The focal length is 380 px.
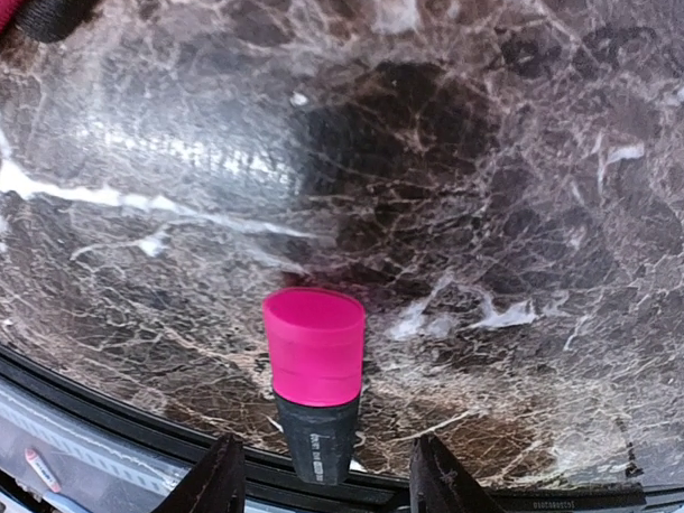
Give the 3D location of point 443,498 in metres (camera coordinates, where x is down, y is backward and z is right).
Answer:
(0.051, -0.069, 0.022)

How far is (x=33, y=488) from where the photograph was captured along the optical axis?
38.5 cm

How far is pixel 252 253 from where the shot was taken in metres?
0.10

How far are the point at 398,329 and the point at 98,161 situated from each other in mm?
97

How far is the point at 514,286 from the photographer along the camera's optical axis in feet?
0.31

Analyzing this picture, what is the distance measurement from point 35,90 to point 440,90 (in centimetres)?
10.5

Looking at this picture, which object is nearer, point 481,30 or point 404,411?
point 481,30

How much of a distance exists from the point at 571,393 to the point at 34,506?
39.54 inches

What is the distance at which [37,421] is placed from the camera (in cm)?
19.4

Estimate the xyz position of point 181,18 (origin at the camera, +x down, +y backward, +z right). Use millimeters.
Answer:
(-51, -66, -34)

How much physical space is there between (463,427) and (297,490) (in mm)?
110

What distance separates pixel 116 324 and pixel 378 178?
10.7 centimetres

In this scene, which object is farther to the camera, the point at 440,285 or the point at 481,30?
the point at 440,285

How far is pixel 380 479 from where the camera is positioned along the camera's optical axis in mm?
166

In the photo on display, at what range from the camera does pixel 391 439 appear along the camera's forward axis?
142mm

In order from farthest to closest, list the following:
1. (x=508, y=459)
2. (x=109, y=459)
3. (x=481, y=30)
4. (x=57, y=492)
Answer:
(x=57, y=492) → (x=109, y=459) → (x=508, y=459) → (x=481, y=30)

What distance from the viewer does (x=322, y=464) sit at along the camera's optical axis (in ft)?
0.44

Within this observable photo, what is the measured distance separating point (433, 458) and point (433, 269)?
0.05 metres

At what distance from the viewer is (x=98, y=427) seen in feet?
0.59

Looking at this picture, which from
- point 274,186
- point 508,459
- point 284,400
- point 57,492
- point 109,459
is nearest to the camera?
point 274,186

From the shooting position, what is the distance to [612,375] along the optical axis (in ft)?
0.37

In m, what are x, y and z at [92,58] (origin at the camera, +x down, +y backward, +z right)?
(-0.049, -0.071, -0.060)

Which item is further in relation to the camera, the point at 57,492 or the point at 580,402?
the point at 57,492
